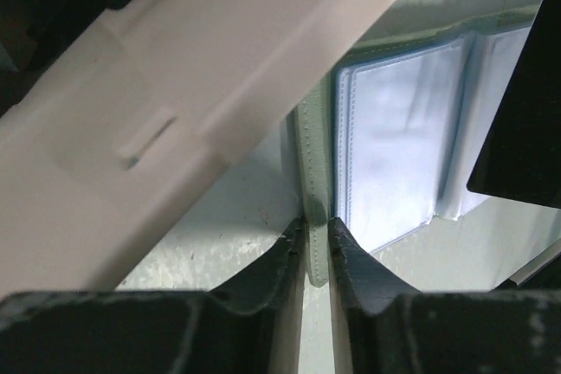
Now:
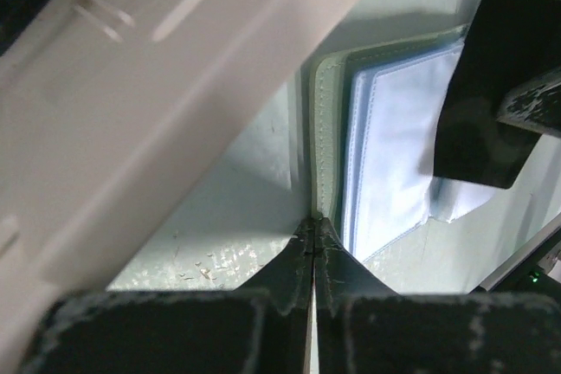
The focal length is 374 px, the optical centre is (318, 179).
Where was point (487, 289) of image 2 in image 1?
[518, 284]
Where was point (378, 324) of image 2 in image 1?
on the gripper
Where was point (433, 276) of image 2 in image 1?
[465, 264]
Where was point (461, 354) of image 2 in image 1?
on the gripper
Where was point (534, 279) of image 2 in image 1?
out of view
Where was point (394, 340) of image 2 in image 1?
on the gripper
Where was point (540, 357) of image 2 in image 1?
on the gripper
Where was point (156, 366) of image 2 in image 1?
on the gripper
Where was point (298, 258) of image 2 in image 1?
on the gripper
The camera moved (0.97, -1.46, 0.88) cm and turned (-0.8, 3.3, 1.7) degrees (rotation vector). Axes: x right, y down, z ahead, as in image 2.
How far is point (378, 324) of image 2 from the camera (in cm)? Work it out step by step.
In image 1: it moves with the camera, so can't triangulate
Estimated depth ~ 3.2 cm
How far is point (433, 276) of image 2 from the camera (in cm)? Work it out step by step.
In image 1: (465, 264)
Lens distortion: small
Corrected for the turn = (465, 264) rotated by (0.8, -3.3, -1.7) degrees = (443, 253)
Shift in y = 253 - 276 = -23 px
Pixels from centre = 253 - 179 = 74 px
Depth = (focal length * move down - pixels from centre * move ahead) / shift = (374 * (-1.46) - 74 * 0.88) / (-23) = (-546.04 - 65.12) / (-23) = -611.16 / (-23) = 26.6 cm
